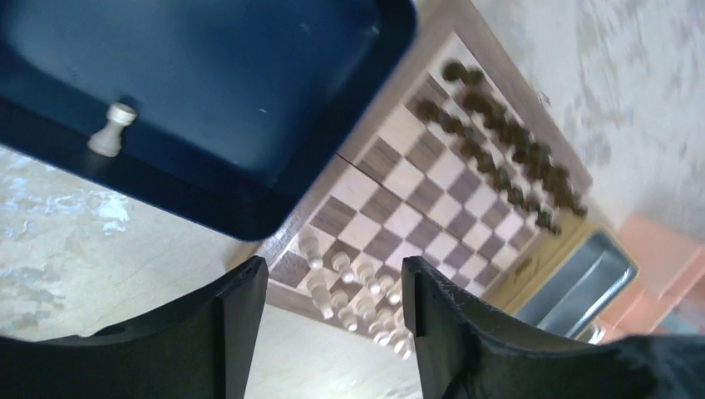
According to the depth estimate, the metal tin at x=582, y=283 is 0.534 meters from the camera.
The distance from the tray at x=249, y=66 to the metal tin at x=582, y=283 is 0.548 meters.
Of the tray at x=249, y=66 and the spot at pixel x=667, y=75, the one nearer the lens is the tray at x=249, y=66.
